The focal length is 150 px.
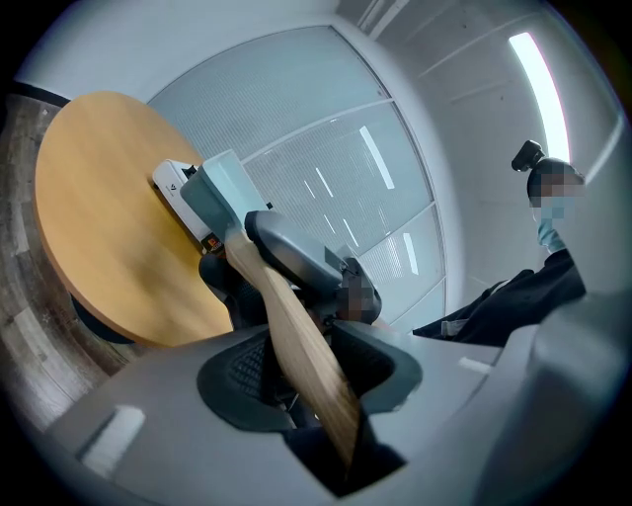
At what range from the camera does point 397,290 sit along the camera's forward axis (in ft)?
4.86

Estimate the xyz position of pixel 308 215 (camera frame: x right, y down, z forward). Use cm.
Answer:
(-5.8, -26.2, 106.0)

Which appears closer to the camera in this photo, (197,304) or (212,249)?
(197,304)

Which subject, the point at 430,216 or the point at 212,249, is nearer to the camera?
the point at 212,249

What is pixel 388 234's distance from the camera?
125.5cm

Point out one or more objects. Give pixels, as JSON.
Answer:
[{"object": "person", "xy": [553, 213]}, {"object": "pan", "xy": [222, 188]}, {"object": "handle", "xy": [295, 340]}]

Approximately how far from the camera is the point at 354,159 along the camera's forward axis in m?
1.01

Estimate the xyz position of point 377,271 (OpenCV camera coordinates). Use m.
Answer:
(0.576, 0.182, 1.339)

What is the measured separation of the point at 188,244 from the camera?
10.94 inches

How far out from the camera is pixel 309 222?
1.07 m

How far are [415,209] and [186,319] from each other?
166.7cm

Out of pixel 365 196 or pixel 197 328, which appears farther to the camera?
pixel 365 196

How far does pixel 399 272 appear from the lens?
1.42 metres

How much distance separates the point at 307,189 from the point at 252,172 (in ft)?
1.31

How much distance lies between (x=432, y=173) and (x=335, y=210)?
46.10 inches

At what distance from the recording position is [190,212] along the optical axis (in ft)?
0.86

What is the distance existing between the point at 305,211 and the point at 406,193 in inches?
37.05

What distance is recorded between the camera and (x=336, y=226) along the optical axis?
1127 millimetres
